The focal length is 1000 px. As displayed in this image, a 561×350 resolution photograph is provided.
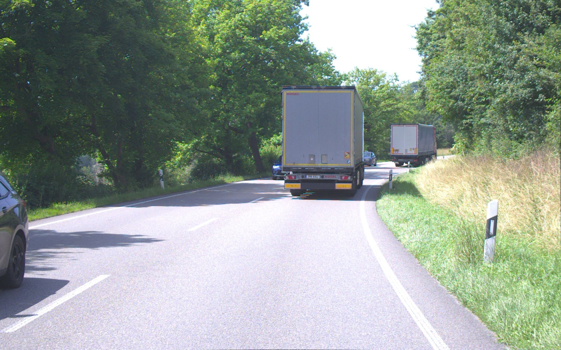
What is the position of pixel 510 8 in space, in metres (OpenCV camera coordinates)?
(7.62, -5.34, 32.95)

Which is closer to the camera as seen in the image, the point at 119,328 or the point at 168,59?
the point at 119,328

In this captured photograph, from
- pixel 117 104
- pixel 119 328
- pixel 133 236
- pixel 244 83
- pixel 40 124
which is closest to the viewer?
pixel 119 328

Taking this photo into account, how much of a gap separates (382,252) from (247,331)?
26.0ft

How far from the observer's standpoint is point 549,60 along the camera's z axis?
103 ft

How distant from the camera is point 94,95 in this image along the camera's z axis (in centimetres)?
3579

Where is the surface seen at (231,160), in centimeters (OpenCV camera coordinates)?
(-308, -72, 6522)

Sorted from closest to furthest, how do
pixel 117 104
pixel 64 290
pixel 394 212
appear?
pixel 64 290, pixel 394 212, pixel 117 104

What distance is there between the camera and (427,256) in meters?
15.1

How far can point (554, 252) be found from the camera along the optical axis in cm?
1388

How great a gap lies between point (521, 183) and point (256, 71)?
40.4 meters

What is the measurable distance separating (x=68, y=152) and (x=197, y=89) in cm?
989

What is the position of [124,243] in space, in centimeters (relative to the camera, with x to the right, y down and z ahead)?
(-272, 126, 1761)

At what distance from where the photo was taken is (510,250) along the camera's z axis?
525 inches

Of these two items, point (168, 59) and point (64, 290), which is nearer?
point (64, 290)

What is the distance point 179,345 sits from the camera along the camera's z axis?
8.17 metres

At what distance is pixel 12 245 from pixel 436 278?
5380mm

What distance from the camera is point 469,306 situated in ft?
33.8

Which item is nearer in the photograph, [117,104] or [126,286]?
[126,286]

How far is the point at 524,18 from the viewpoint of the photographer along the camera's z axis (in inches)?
1287

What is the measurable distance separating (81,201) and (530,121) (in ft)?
49.2

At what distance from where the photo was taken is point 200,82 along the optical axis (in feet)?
151

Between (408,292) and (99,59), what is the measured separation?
79.3 feet
